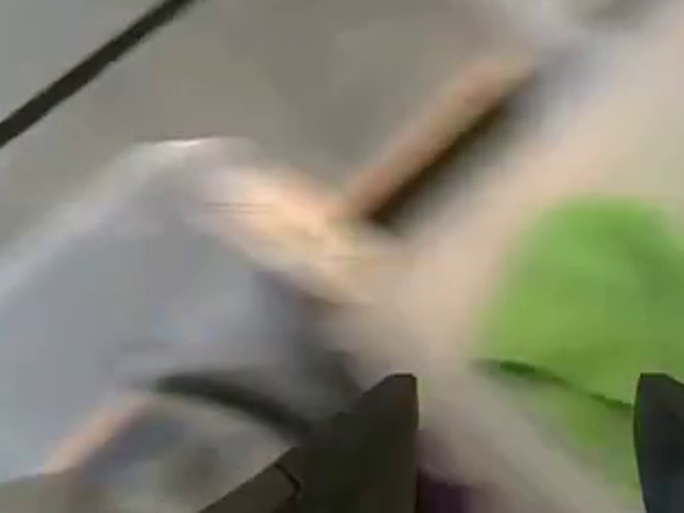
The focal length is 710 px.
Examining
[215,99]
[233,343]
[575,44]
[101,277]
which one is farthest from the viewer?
[215,99]

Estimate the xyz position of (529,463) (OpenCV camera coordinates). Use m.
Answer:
(0.095, 0.105, 0.346)

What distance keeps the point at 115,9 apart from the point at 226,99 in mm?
455

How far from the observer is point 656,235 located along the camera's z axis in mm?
325

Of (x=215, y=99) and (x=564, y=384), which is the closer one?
(x=564, y=384)

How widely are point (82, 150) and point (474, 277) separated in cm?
149.9

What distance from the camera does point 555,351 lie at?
13.21 inches

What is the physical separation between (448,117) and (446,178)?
3.9cm

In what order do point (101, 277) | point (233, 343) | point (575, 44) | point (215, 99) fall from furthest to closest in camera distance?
point (215, 99) > point (575, 44) > point (233, 343) > point (101, 277)

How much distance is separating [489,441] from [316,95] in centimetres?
135.0

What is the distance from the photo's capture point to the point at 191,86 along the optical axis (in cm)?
173.1

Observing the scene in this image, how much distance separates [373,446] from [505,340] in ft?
0.910

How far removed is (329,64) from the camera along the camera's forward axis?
1.652m

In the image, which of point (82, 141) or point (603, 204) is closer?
point (603, 204)

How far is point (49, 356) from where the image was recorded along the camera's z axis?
325 millimetres

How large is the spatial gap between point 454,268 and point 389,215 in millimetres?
55

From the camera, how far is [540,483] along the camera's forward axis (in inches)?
13.37

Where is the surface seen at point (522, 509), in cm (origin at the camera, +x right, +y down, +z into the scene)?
(8.9, 12.5, 33.6)

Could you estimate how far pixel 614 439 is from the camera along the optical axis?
12.65 inches

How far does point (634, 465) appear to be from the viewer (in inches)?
12.35

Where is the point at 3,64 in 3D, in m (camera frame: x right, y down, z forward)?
(-0.809, -0.464, 1.917)

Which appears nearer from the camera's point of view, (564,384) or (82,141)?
(564,384)

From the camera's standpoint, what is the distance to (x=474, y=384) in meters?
0.372
